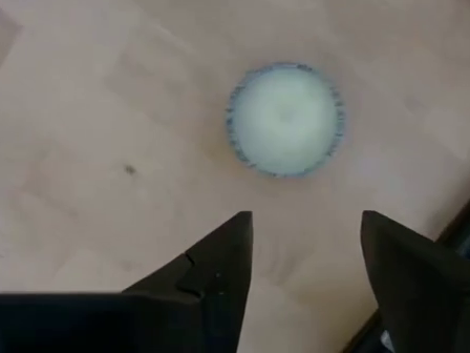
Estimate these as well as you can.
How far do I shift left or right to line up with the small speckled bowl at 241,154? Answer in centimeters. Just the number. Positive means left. +2.6
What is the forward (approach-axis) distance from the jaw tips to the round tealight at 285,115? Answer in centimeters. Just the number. 7.4
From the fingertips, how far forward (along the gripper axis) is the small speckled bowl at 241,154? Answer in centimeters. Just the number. 7.0
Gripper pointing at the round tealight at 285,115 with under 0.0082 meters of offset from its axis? No
